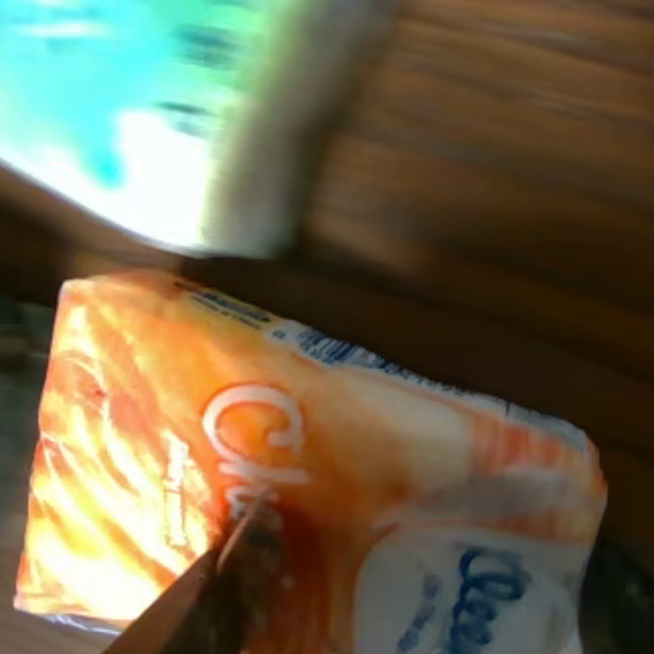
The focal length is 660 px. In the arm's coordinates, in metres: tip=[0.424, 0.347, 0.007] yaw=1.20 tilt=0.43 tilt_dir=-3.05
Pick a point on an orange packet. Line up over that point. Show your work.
Orange packet: at (298, 529)
Where the gripper would land: (391, 602)
Gap right in the image ≈ -0.010 m
Gap up in the image ≈ 0.013 m
Image right, in the arm's axes = (cos(yaw), sin(yaw)) = (cos(1.20), sin(1.20)) = (0.362, 0.932)
Image up, in the arm's axes = (-sin(yaw), cos(yaw)) = (-0.932, 0.362)
Move = gap right × image right + gap up × image up = -0.010 × (0.362, 0.932) + 0.013 × (-0.932, 0.362) = (-0.016, -0.005) m
Goal = tip + move = (0.424, 0.347) + (-0.016, -0.005) = (0.408, 0.342) m
Length of the move = √((-0.016)² + (-0.005)²) = 0.017 m
Lined up before the move (within 0.02 m)? 0.017 < 0.02, so yes
